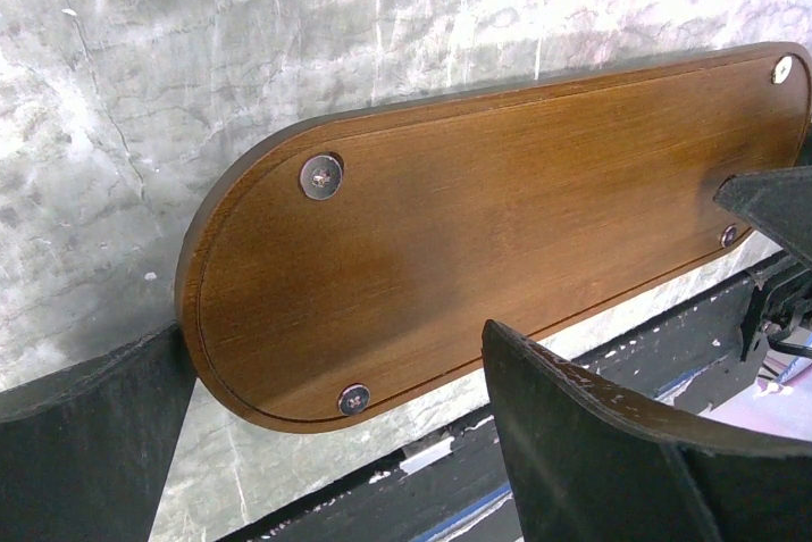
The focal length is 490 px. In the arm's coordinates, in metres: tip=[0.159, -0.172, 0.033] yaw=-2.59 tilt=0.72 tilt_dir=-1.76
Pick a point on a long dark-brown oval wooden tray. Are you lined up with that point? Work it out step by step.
Long dark-brown oval wooden tray: at (519, 209)
Going straight down, the gripper lands at: (336, 326)
Gap right in the picture ≈ 0.068 m
Gap up in the picture ≈ 0.030 m
Picture right, in the arm's axes = (cos(yaw), sin(yaw)) = (cos(-2.59), sin(-2.59)) = (-0.852, -0.524)
Picture up, in the arm's axes = (-sin(yaw), cos(yaw)) = (0.524, -0.852)
Move = gap right × picture right + gap up × picture up = 0.068 × (-0.852, -0.524) + 0.030 × (0.524, -0.852) = (-0.042, -0.061) m
New position = tip + move = (0.159, -0.172) + (-0.042, -0.061) = (0.117, -0.233) m
Length of the move = √((-0.042)² + (-0.061)²) = 0.074 m
Lined up (within 0.02 m)? 0.074 ≥ 0.02, so no
